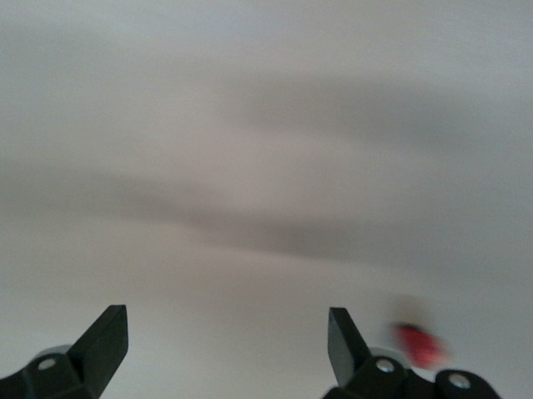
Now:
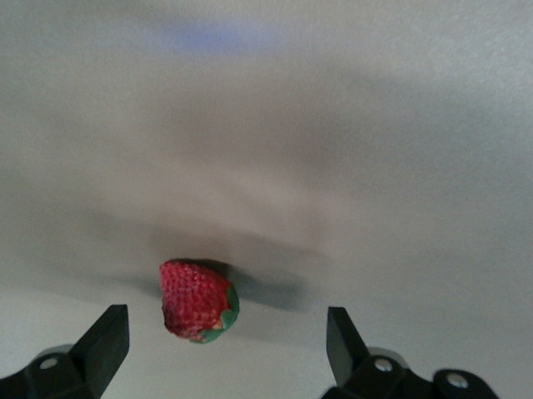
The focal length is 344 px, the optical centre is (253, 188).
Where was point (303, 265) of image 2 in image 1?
[465, 318]
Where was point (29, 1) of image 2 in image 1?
[347, 219]
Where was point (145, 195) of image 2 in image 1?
[385, 292]
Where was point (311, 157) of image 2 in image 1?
[472, 268]
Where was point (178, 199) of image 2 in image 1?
[402, 292]
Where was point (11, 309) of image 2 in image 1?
[297, 354]
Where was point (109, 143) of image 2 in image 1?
[371, 271]
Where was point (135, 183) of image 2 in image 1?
[381, 287]
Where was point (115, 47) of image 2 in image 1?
[382, 232]
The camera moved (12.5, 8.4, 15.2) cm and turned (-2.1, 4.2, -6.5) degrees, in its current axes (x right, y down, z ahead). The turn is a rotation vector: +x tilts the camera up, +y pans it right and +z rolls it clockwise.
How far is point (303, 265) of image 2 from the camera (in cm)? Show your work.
Same point in image 1: (465, 318)
Lens distortion: small
With the camera's turn undone = (465, 318) rotated by (2.1, -4.2, 6.5) degrees = (415, 320)
Parallax in x = 415 - 303 = 112 px
Pixels from centre = 415 - 253 = 162 px
Depth = (focal length * move right - pixels from centre * move ahead) / parallax = (344 * 12.5 - 162 * 15.2) / 112 = (4300 - 2462.4) / 112 = 1837.6 / 112 = 16.4 cm
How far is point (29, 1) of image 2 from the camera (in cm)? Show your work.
Same point in image 1: (347, 219)
Lens distortion: small
With the camera's turn undone = (347, 219) rotated by (2.1, -4.2, 6.5) degrees = (317, 215)
Parallax in x = 317 - 29 = 288 px
Pixels from centre = 317 - 253 = 64 px
Depth = (focal length * move right - pixels from centre * move ahead) / parallax = (344 * 12.5 - 64 * 15.2) / 288 = (4300 - 972.8) / 288 = 3327.2 / 288 = 11.6 cm
